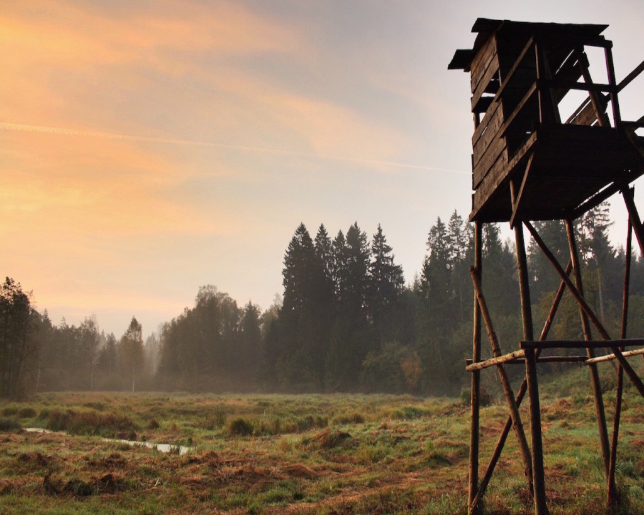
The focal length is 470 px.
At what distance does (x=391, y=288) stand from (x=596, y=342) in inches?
2771

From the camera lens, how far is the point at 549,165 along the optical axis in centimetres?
696

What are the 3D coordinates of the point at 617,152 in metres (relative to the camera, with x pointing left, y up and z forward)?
(-4.14, 1.47, 6.57)

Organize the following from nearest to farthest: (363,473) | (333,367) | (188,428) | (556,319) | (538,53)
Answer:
1. (538,53)
2. (363,473)
3. (188,428)
4. (556,319)
5. (333,367)

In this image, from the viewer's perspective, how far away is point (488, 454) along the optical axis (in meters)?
14.6

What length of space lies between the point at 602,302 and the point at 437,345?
733 inches

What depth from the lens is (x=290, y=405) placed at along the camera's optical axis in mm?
38594

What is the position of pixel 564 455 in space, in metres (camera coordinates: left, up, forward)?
(-6.71, -5.48, 13.01)

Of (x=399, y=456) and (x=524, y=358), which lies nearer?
(x=524, y=358)

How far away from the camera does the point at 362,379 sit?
211 ft

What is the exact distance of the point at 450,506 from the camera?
8.66 meters

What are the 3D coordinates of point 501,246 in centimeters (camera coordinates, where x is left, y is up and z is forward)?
(-2587, 154, 6775)

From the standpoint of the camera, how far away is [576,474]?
425 inches

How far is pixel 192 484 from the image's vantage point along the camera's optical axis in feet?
39.3

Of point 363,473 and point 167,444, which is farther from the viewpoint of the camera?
point 167,444

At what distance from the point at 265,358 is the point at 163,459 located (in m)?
62.9

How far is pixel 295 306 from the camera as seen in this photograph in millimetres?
76500

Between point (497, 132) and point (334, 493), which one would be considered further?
point (334, 493)

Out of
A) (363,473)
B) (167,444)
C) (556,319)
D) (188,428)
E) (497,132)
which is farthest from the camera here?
(556,319)

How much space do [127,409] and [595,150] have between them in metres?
36.4

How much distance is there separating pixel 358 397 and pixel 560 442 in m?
37.1

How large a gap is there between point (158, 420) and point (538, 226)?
64961mm

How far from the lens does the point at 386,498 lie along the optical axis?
1023 cm
